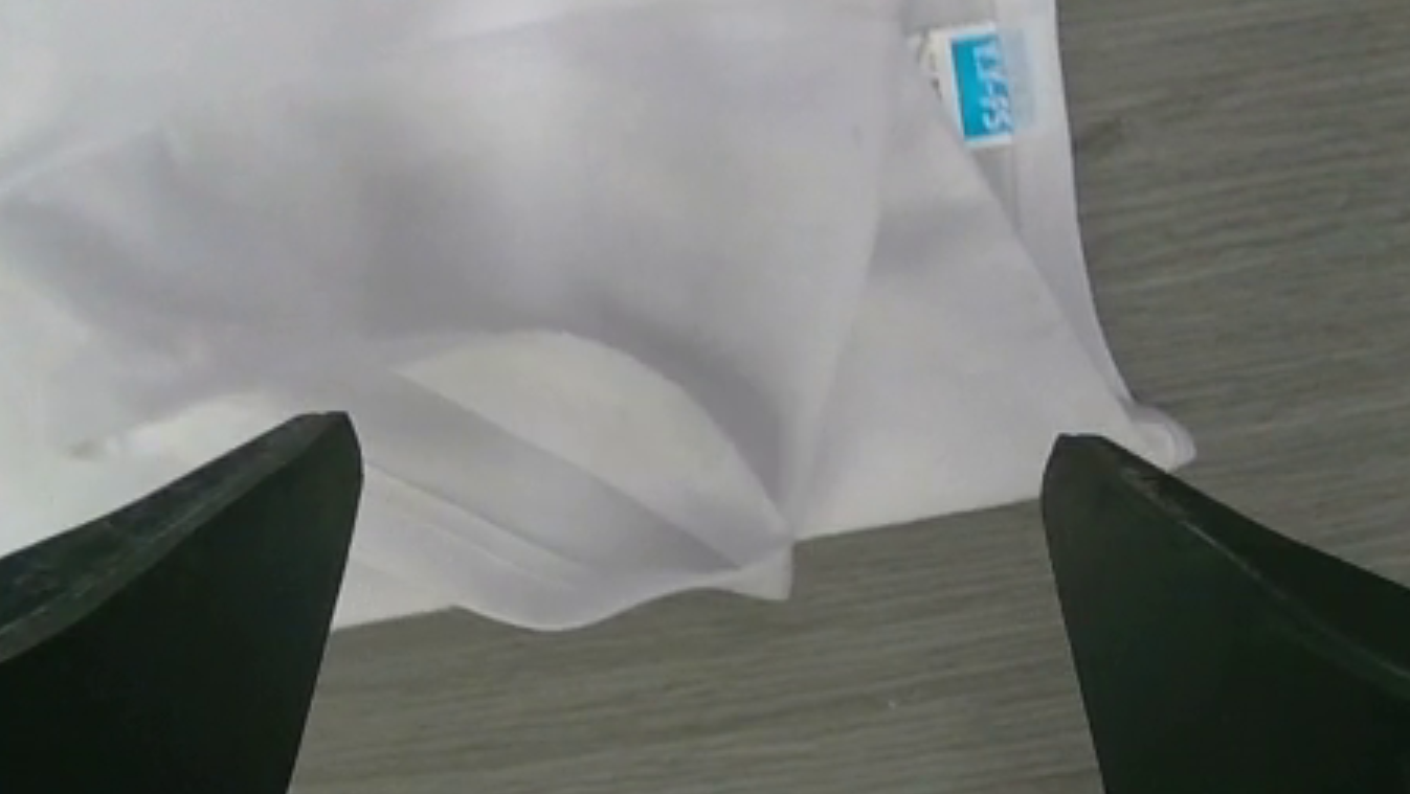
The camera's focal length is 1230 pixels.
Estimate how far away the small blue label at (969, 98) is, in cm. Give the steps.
Actual size ≈ 2.4 cm
Edges: (962, 26), (975, 145)
Size in pixels = √((975 − 962)² + (145 − 26)²) = 120 px
Distance from the camera = focal length × actual size ÷ size in pixels = 1230 × 2.4 ÷ 120 = 24.6 cm
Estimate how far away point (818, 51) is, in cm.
24.9
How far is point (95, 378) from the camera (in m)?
0.251
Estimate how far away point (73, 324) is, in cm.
25.0
